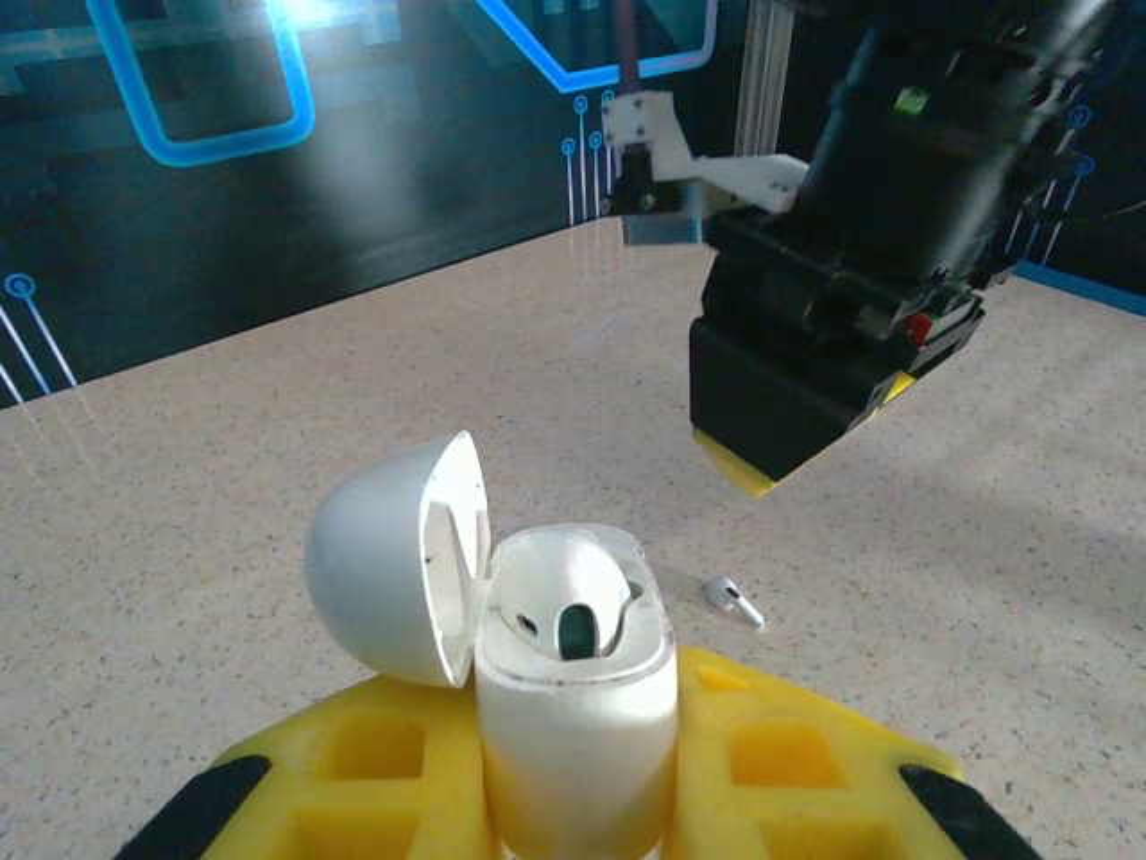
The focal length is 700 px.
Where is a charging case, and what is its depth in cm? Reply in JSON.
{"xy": [579, 733], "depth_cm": 6.1}
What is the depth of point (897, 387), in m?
0.243
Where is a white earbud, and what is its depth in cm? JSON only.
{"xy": [563, 590], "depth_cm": 6.7}
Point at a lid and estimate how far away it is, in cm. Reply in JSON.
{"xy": [400, 536], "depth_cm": 6.3}
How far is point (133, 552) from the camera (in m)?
0.401
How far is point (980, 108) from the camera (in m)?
0.171
